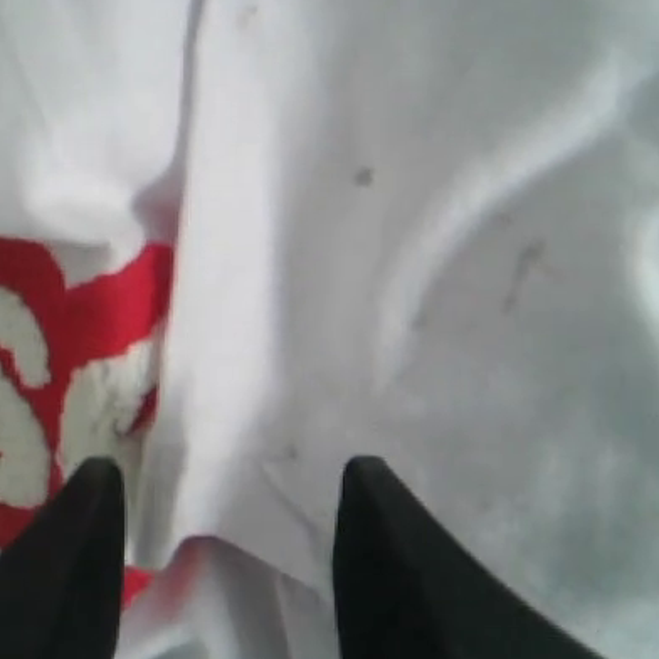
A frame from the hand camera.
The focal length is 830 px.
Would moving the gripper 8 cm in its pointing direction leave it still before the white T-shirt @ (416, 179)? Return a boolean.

False

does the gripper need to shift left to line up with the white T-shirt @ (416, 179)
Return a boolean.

False

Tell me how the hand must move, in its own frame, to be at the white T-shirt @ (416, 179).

Right 3.4 cm, then up 3.9 cm, then forward 4.7 cm

